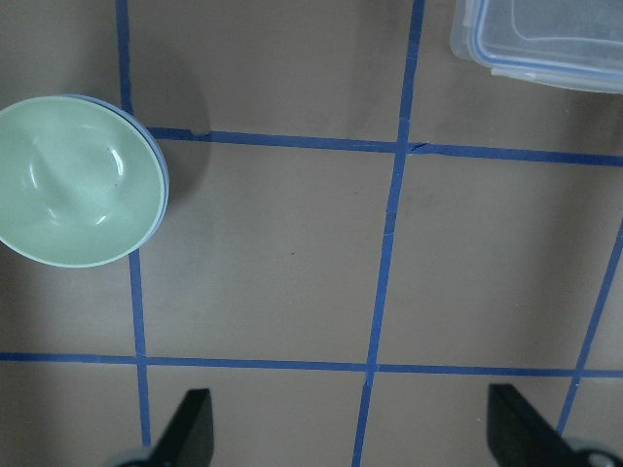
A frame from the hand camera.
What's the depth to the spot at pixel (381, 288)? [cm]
46 centimeters

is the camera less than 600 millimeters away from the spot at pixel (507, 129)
Yep

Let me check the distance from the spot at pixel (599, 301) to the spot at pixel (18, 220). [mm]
559 millimeters

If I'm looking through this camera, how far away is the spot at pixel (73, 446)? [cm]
51 centimeters

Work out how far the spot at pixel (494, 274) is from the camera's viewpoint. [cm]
46 centimeters

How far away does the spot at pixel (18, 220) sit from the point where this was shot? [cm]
36 centimeters

